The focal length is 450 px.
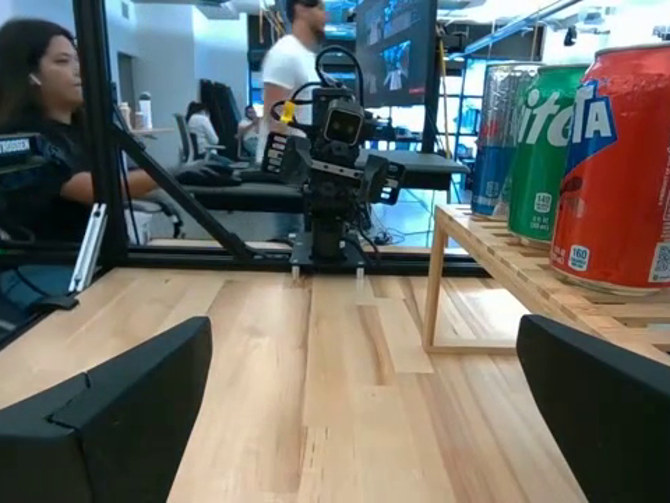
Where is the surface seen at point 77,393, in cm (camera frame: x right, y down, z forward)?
(-3.9, 2.1, 6.8)

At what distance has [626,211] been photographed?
0.742ft

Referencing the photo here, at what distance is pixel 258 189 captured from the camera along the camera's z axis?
1.22 m

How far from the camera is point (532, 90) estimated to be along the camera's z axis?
12.36 inches

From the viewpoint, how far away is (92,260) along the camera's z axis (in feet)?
2.26

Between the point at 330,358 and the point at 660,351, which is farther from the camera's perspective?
the point at 330,358

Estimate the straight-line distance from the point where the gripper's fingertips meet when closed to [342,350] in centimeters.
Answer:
42.2

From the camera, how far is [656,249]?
8.85 inches

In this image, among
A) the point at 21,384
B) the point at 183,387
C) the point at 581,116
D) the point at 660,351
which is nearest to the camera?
the point at 183,387

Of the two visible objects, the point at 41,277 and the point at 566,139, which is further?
the point at 41,277

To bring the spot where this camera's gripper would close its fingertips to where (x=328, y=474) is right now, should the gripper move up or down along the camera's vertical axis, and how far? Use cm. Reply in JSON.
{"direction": "down", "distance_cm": 14.7}

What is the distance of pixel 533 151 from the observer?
1.033 feet

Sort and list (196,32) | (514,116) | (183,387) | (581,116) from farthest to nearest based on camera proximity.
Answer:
(196,32)
(514,116)
(581,116)
(183,387)

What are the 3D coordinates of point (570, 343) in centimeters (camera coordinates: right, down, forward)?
(4.5, 1.8, 8.8)

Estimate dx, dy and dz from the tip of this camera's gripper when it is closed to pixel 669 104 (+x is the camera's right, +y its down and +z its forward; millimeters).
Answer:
(144, -86, 100)

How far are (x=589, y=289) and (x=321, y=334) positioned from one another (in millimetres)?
349

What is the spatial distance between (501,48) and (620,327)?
5.40 meters

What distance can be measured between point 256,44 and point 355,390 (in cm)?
492.9

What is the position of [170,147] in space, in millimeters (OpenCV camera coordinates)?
(-1675, -1061, 4629)

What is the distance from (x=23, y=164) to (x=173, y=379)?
2.850 ft

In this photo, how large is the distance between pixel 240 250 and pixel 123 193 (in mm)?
211

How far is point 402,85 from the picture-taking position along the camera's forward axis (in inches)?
48.04

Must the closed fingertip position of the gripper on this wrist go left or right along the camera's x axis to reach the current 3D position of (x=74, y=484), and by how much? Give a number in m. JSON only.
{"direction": "left", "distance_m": 0.043}

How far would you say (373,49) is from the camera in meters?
1.41

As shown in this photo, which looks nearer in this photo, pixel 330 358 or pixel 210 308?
pixel 330 358

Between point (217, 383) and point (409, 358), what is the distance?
0.21 meters

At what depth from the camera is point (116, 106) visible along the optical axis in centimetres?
70.4
